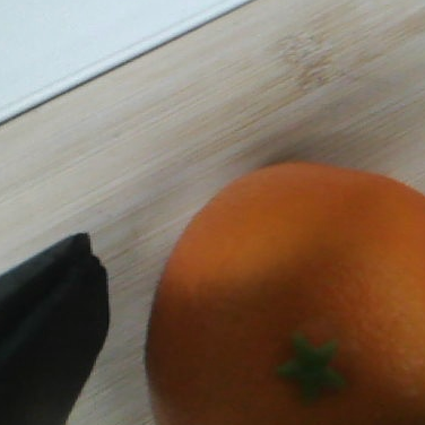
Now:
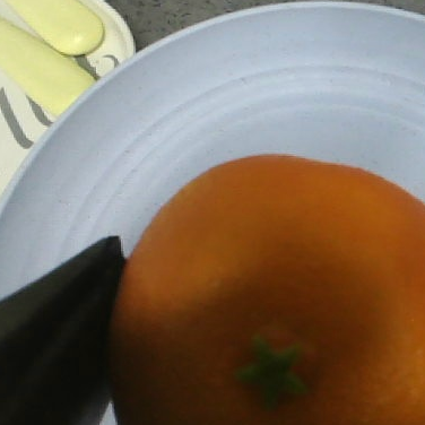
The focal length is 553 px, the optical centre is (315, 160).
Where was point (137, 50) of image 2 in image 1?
out of view
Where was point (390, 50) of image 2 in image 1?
out of view
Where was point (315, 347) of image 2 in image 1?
moved
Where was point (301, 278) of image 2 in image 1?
moved
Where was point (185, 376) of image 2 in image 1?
on the gripper
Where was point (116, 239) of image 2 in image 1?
on the gripper
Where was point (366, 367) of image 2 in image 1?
moved
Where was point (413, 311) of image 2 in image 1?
moved
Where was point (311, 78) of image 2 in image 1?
out of view
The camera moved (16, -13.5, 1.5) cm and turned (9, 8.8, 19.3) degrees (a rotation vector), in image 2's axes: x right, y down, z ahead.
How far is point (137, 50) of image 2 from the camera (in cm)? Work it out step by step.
Same point in image 1: out of view, so can't triangulate
Depth by eye ~ 23.7 cm
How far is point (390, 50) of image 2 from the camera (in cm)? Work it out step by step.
Same point in image 1: out of view, so can't triangulate
Depth by eye ~ 21.4 cm
